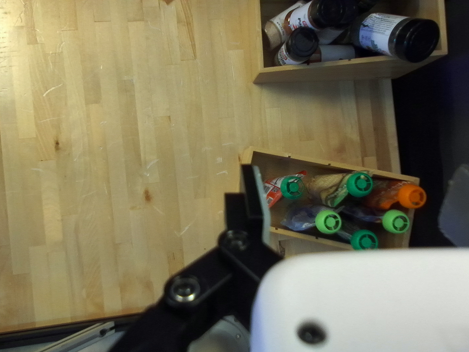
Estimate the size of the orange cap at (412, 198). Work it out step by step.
Real span: about 3.2 cm
Edge pixels: (412, 183), (412, 208)
Apparent span = 208 - 183 = 25 px
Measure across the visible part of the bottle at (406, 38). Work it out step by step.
Real span: about 13.1 cm
Edge pixels: (350, 31), (437, 43)
Apparent span = sqrt((437 - 350)^2 + (43 - 31)^2) = 88 px
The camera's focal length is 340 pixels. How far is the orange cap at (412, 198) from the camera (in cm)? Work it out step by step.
Distance = focal length * real span / apparent span = 340 * 3.2 / 25 = 43.5 cm
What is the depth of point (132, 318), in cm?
57.3
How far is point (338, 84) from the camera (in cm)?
62.2
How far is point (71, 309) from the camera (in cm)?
57.6
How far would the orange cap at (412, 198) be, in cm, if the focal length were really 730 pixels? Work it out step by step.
Distance = focal length * real span / apparent span = 730 * 3.2 / 25 = 93.4 cm
